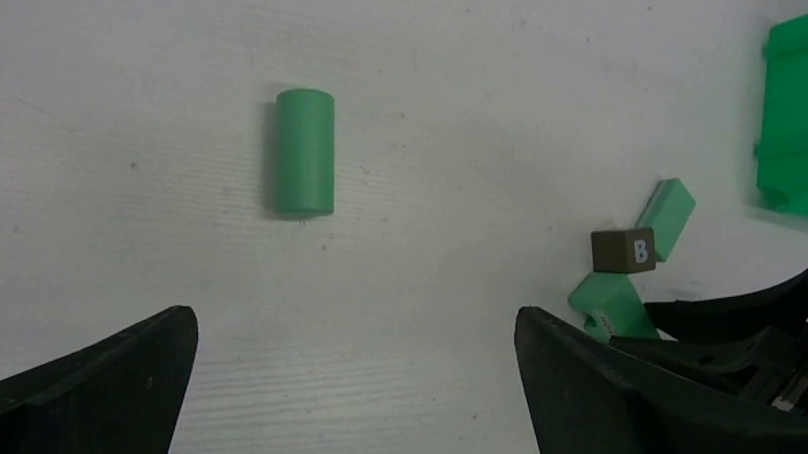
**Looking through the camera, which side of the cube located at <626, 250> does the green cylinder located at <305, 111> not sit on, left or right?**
right

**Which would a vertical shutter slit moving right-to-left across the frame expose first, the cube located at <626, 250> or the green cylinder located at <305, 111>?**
the cube

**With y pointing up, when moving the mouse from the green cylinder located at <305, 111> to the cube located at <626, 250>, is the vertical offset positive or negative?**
negative

